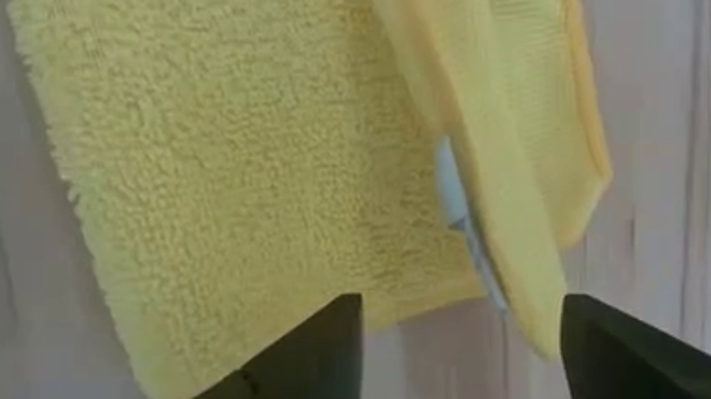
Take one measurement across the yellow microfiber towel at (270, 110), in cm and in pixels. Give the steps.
Real span ~ 14.1 cm
Edge pixels: (50, 141), (589, 67)
Span in pixels = sqrt((589 - 50)**2 + (141 - 67)**2) = 544 px
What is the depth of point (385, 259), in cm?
16.2
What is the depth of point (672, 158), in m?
0.20
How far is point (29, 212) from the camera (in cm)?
12.5
